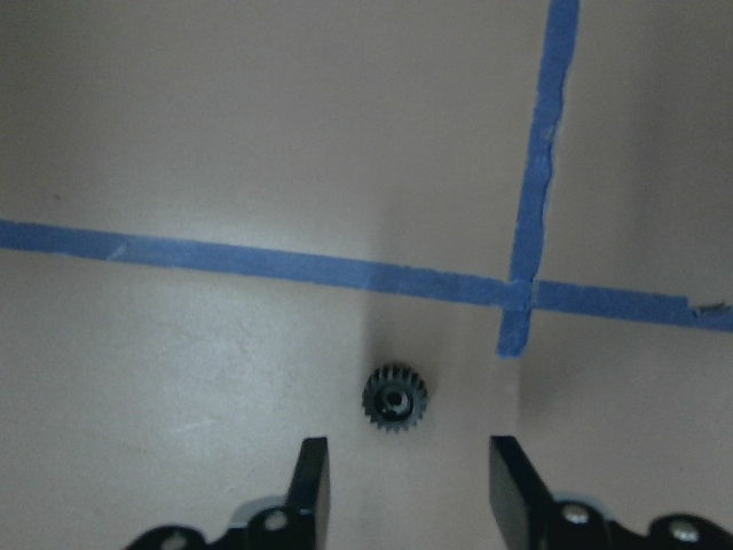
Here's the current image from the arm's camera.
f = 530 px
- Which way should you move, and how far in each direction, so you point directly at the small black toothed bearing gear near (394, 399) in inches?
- Left by 0.1 in, up by 0.5 in
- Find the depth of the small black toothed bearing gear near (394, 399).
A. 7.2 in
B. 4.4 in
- A
